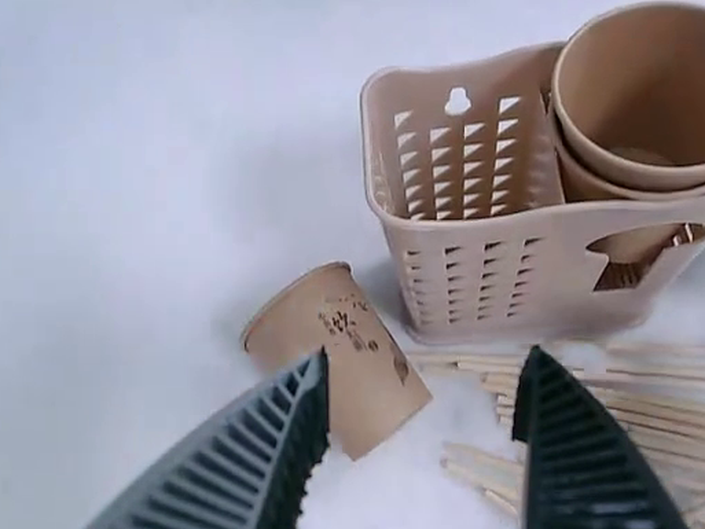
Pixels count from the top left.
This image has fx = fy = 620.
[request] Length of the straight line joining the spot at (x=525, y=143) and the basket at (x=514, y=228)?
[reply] Around 8.3 centimetres.
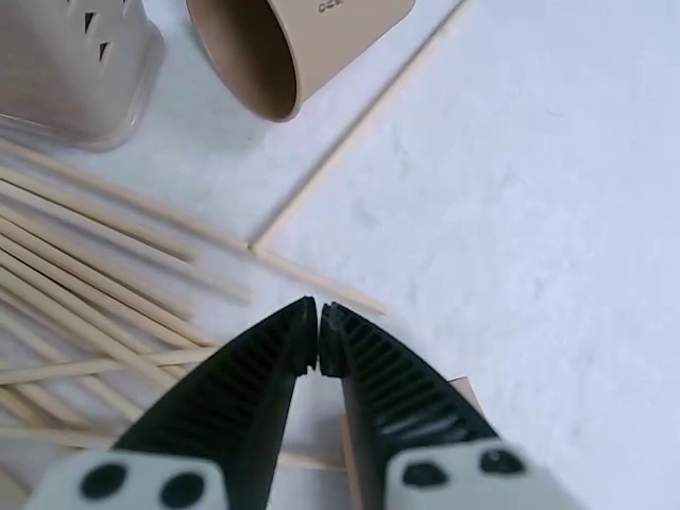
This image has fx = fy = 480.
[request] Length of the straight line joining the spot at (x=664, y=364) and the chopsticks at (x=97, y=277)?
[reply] Around 26.7 centimetres.
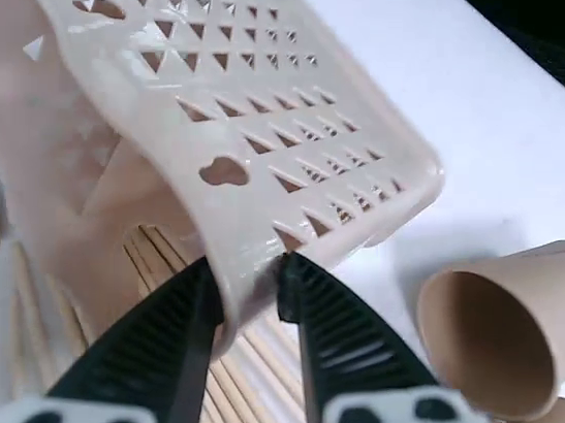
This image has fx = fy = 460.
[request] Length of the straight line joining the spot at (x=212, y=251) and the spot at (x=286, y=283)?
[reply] Around 2.1 centimetres.
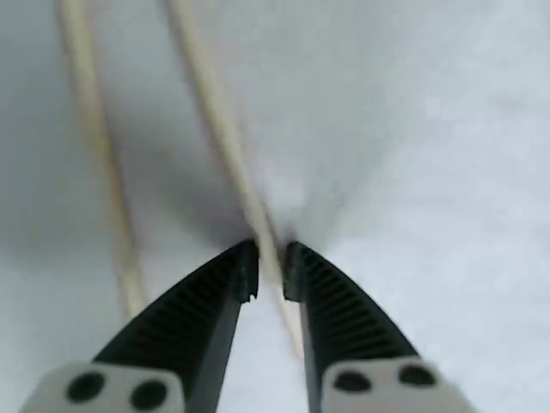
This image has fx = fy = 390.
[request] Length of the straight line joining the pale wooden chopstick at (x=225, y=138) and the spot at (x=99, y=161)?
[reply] Around 3.8 centimetres.
